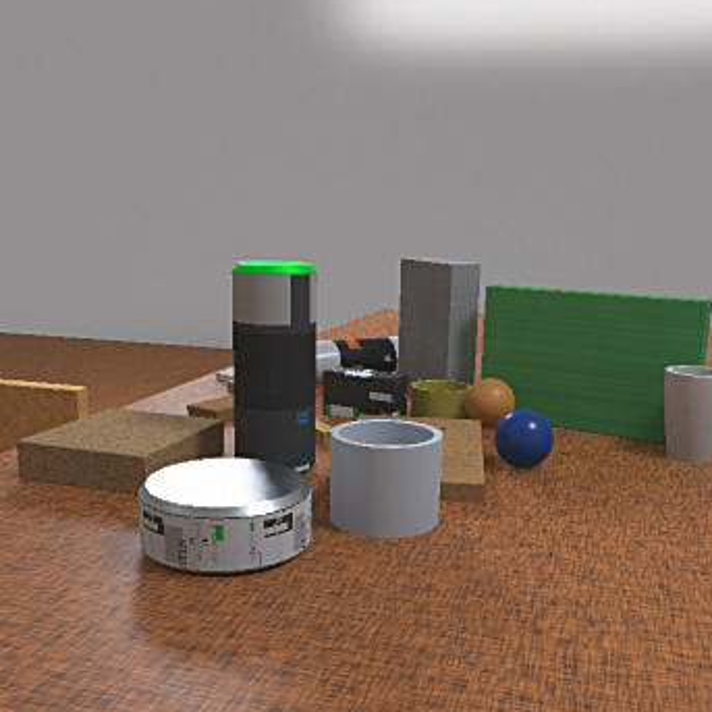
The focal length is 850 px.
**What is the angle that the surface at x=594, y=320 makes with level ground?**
about 90°

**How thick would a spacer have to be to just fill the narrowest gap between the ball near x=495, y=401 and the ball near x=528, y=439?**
about 7.1 cm

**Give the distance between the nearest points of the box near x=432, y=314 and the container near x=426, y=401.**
about 0.8 cm

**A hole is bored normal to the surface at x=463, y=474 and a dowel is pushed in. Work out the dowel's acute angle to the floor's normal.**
about 1°

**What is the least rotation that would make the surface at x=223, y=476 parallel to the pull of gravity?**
about 90°

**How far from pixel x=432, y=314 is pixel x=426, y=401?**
about 9.9 cm

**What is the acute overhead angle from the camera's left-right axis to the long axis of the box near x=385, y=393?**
about 29°

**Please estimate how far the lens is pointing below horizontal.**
about 9°

